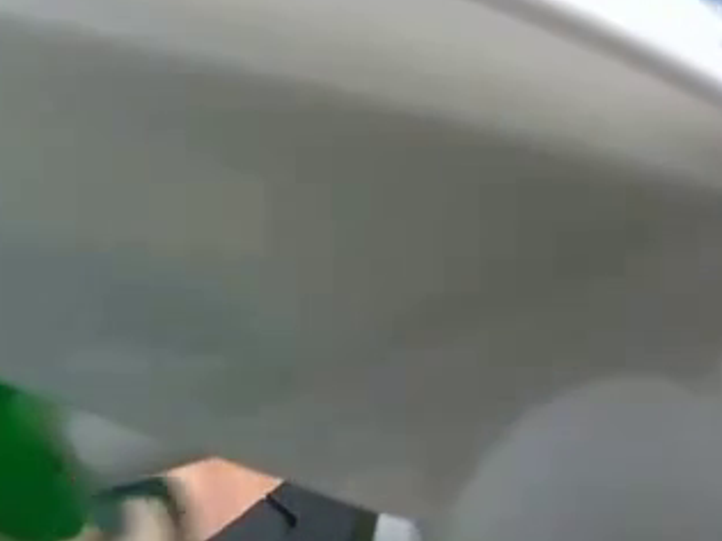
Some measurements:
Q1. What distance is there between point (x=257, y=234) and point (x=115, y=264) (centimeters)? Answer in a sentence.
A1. Point (x=115, y=264) lies at a distance from point (x=257, y=234) of about 1.0 centimetres.

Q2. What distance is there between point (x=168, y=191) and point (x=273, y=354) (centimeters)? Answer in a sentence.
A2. Point (x=273, y=354) lies at a distance from point (x=168, y=191) of about 1.4 centimetres.

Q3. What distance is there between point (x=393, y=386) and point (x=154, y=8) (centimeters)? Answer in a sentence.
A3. Point (x=154, y=8) lies at a distance from point (x=393, y=386) of about 3.0 centimetres.

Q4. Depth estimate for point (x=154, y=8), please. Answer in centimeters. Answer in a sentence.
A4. From the viewpoint of this photo, point (x=154, y=8) is 4.6 centimetres away.

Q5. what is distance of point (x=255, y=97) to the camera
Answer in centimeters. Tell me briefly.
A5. By my estimate, point (x=255, y=97) is 4.7 centimetres from the camera.

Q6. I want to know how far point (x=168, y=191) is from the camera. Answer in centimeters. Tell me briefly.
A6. From the lens, point (x=168, y=191) is about 5.0 centimetres away.

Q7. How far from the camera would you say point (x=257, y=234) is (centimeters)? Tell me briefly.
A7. Point (x=257, y=234) sits 5.1 centimetres from the camera.

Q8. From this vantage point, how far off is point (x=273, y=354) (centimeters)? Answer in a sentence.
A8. The distance between the camera and point (x=273, y=354) comes out to 5.6 centimetres.

